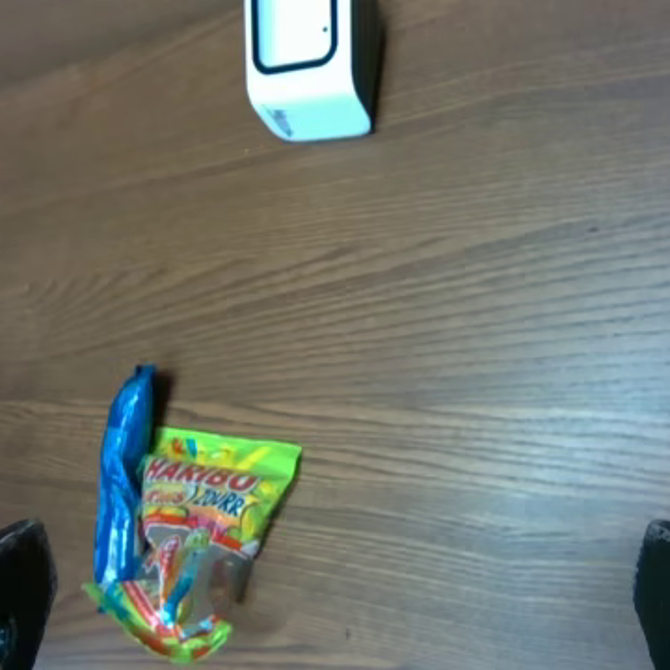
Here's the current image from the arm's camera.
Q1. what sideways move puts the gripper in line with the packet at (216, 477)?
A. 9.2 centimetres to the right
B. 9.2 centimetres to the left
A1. B

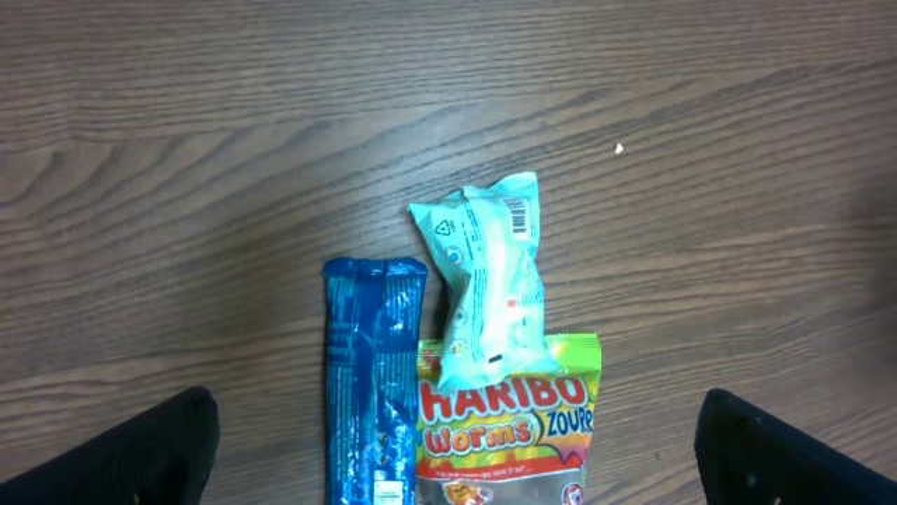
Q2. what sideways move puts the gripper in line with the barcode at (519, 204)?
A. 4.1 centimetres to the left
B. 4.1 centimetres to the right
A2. B

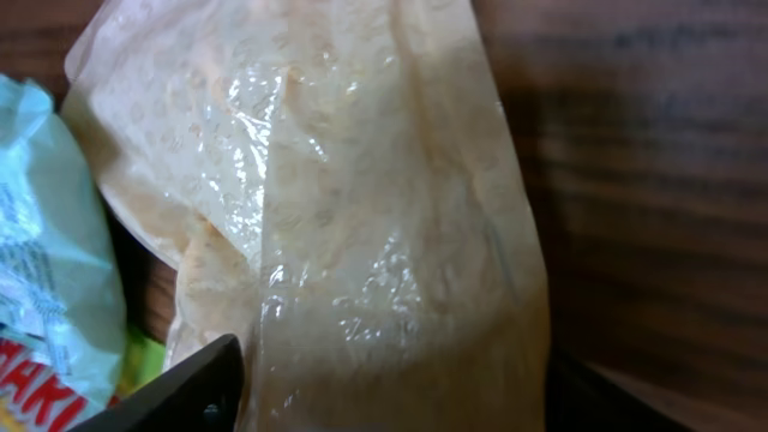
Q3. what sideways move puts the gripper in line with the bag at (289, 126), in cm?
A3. 2.0 centimetres to the left

